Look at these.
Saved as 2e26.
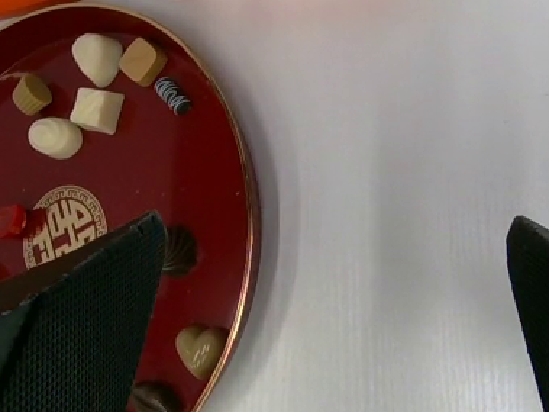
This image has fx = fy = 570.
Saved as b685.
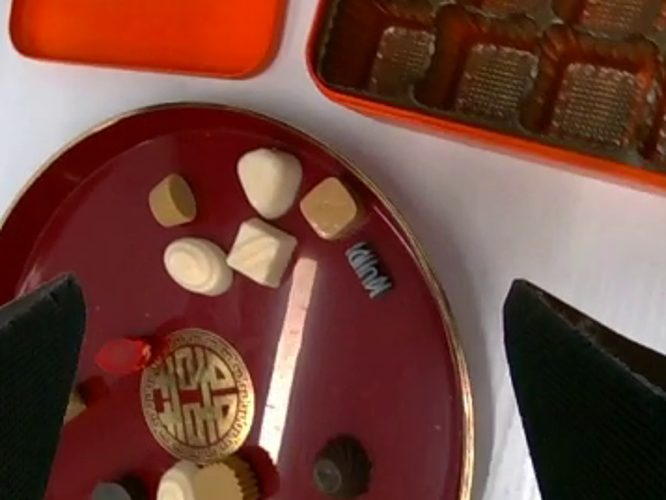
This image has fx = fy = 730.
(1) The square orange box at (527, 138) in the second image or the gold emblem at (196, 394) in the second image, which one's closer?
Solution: square orange box
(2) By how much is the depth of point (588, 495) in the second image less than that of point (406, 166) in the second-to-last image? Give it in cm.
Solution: 18.5
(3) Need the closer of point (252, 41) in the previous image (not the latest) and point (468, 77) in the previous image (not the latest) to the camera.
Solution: point (468, 77) in the previous image (not the latest)
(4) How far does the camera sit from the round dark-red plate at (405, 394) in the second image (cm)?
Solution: 34.0
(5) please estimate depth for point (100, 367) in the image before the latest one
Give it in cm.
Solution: 11.9
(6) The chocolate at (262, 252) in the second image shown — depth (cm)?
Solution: 35.1
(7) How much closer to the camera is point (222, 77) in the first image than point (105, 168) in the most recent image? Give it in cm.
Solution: 5.9
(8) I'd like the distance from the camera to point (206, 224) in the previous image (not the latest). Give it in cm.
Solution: 34.0
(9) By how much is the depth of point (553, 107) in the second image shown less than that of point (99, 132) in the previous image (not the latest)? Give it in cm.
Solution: 7.5
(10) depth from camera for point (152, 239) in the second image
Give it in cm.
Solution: 39.7
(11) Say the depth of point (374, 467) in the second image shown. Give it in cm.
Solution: 34.7
